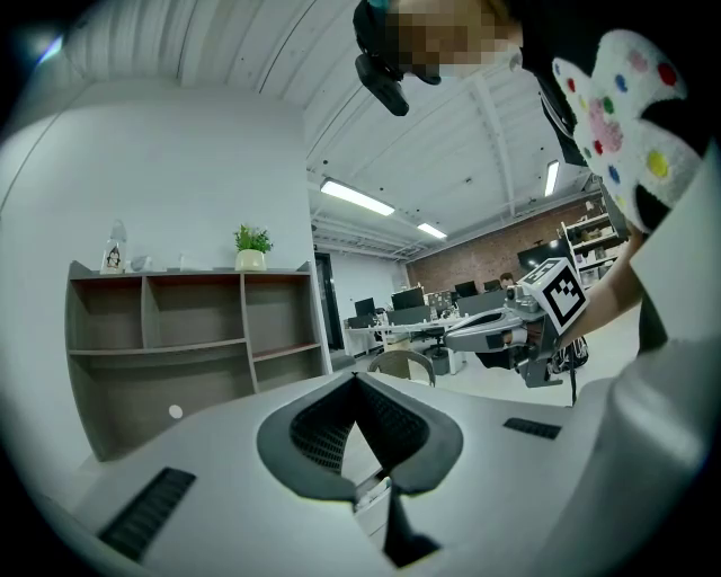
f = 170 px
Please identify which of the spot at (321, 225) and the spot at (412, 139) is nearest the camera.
spot at (412, 139)

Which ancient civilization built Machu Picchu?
The Inca

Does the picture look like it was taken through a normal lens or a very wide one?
It looks like a very wide fisheye lens, with curved distortion and dark corners.

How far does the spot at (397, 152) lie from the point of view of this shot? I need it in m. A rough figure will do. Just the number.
1.9

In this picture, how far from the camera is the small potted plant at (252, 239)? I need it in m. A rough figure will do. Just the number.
0.5

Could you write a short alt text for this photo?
A fisheye view from a gripper in an office, with a person holding a device with a black-and-white marker near an empty shelf unit.

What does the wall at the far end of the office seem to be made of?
It seems to be made of brownish brick.

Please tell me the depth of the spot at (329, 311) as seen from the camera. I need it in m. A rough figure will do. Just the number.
4.0

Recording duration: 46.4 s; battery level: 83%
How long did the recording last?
46.4 s

